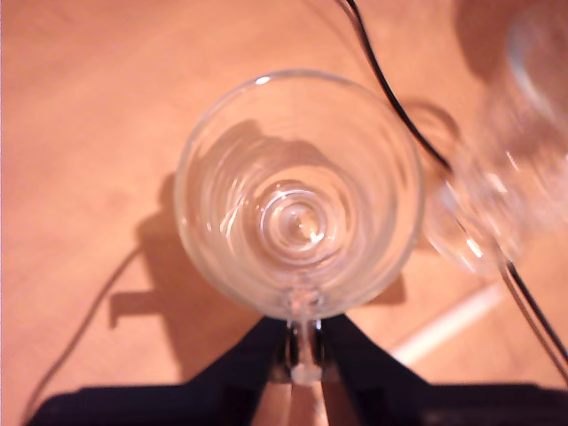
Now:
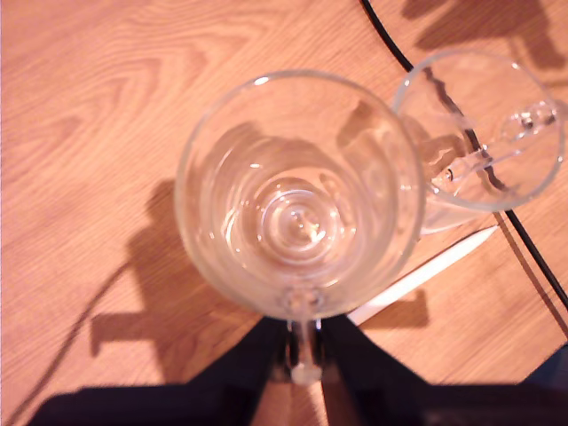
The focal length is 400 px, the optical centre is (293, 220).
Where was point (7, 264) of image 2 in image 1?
[69, 332]
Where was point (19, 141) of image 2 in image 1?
[76, 217]
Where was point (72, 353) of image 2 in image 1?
hidden
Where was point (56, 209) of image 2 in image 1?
[111, 280]
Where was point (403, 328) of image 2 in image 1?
hidden
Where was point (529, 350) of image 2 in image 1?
hidden
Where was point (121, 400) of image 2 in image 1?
on the gripper
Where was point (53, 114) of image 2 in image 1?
[106, 192]
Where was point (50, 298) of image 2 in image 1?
[108, 363]
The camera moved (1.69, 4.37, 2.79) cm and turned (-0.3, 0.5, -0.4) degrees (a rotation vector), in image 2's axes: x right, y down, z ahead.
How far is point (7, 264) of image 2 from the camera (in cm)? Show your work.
In image 1: (69, 332)
Lens distortion: small
With the camera's turn undone = (69, 332) rotated by (0.3, -0.5, 0.4) degrees = (64, 329)
Shift in y = 329 - 264 = 65 px
Pixels from centre = 329 - 220 = 109 px
Depth = (focal length * move down - pixels from centre * move ahead) / shift = (400 * 4.37 - 109 * 2.79) / 65 = (1748 - 304.11) / 65 = 1443.89 / 65 = 22.2 cm
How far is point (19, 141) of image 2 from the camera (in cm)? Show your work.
In image 1: (76, 217)
Lens distortion: small
With the camera's turn undone = (76, 217) rotated by (0.3, -0.5, 0.4) degrees = (71, 213)
Shift in y = 213 - 141 = 72 px
Pixels from centre = 213 - 220 = -7 px
Depth = (focal length * move down - pixels from centre * move ahead) / shift = (400 * 4.37 - (-7) * 2.79) / 72 = (1748 - (-19.53)) / 72 = 1767.53 / 72 = 24.5 cm
